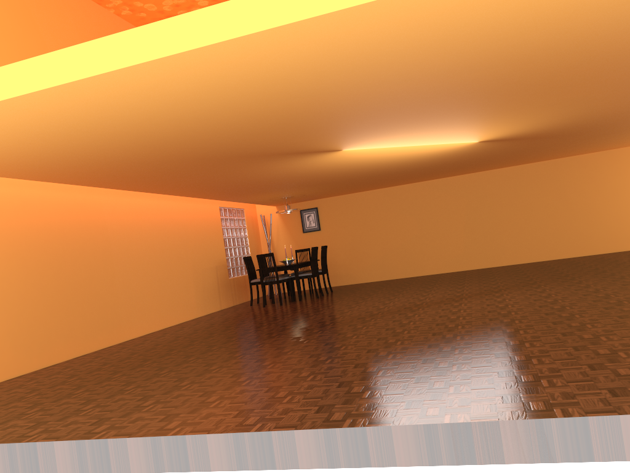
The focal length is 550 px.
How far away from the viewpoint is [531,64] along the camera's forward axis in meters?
3.45

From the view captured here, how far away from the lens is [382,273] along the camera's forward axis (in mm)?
10258

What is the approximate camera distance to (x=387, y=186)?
996cm

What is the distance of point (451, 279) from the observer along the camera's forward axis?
839cm

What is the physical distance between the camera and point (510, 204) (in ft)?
31.5

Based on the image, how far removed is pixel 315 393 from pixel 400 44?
6.07ft

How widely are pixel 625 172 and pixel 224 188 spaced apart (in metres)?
6.66

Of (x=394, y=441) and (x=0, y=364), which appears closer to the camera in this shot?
(x=394, y=441)

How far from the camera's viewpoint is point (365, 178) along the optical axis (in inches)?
327

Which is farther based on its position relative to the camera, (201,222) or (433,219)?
(433,219)

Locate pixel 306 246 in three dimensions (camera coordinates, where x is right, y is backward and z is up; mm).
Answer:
(-162, -10669, -186)

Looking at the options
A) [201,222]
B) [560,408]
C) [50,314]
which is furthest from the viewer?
[201,222]

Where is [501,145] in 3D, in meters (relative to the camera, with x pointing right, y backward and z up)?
(2.31, -6.78, 1.14)

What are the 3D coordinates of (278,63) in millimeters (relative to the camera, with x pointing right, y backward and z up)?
(-186, -2770, 879)

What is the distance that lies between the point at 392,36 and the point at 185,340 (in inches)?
161

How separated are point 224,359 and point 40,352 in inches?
83.7

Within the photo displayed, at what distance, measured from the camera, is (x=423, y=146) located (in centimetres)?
607

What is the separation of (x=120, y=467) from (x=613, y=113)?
5553 mm

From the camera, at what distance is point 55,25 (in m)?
6.06

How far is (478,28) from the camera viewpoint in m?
2.69

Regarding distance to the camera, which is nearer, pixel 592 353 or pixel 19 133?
pixel 592 353

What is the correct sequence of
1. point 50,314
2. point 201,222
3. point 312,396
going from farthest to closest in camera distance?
point 201,222
point 50,314
point 312,396

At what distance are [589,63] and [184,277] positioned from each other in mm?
5960
